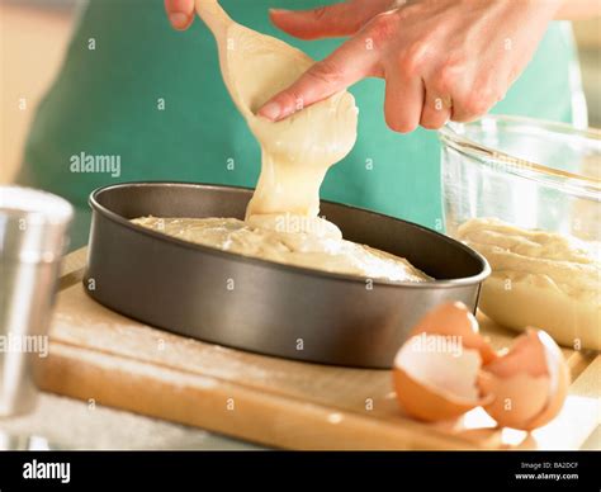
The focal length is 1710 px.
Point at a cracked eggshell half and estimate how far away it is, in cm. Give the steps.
Location: (436, 379)
Opposite edges: (394, 364), (484, 402)
Apparent span = √((484 - 394)² + (402 - 364)²) = 98 px
True span ≈ 4.2 cm
Depth = focal length · true span / apparent span = 1710 · 4.2 / 98 = 73.3 cm
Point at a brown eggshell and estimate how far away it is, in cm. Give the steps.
Location: (526, 382)
Opposite edges: (505, 426), (548, 336)
Apparent span = √((548 - 505)² + (426 - 336)²) = 100 px
True span ≈ 4.4 cm
Depth = focal length · true span / apparent span = 1710 · 4.4 / 100 = 75.2 cm
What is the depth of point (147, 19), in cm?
110.4
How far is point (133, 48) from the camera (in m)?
1.109
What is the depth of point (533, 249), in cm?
92.5
